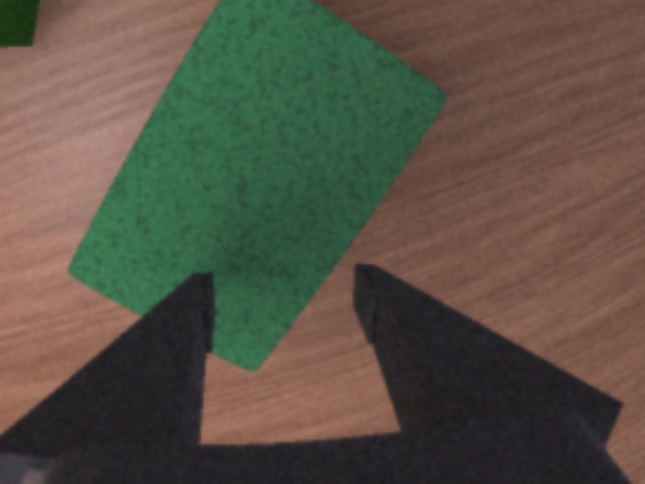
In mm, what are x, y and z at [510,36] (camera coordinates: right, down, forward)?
(78, -79, 189)

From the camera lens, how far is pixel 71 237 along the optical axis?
0.624 ft

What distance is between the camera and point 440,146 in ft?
0.658

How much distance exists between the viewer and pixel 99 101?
0.173 metres

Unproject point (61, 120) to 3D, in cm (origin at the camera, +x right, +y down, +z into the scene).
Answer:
(-9.7, -4.4, 17.3)

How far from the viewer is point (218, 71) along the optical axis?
14.0 centimetres

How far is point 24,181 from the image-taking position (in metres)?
0.179

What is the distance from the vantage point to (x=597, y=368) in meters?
0.262

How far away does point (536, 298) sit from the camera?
0.235 meters

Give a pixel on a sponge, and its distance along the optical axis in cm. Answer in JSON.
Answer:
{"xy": [258, 164], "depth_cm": 15.1}

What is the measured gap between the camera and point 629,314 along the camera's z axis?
0.252 meters
